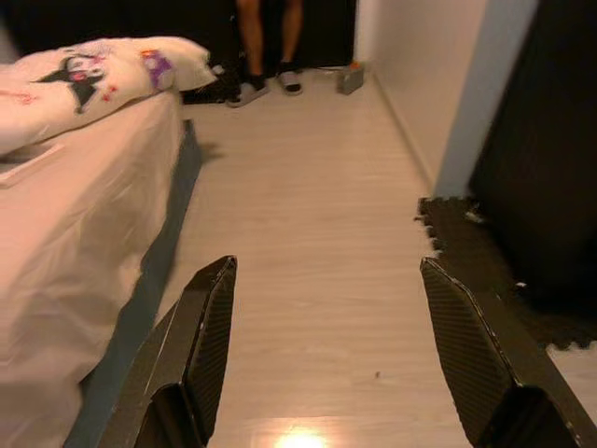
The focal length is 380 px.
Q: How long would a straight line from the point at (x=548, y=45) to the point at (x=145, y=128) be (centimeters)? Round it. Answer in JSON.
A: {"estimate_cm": 102}
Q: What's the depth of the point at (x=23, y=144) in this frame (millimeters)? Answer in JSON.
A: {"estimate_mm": 941}
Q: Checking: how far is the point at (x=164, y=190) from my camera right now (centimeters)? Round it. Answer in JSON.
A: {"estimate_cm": 107}
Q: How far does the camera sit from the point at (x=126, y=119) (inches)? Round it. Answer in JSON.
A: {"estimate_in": 41}
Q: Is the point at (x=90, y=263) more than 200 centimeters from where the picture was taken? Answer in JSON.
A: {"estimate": false}
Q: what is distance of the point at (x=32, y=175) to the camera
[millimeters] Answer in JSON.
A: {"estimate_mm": 851}
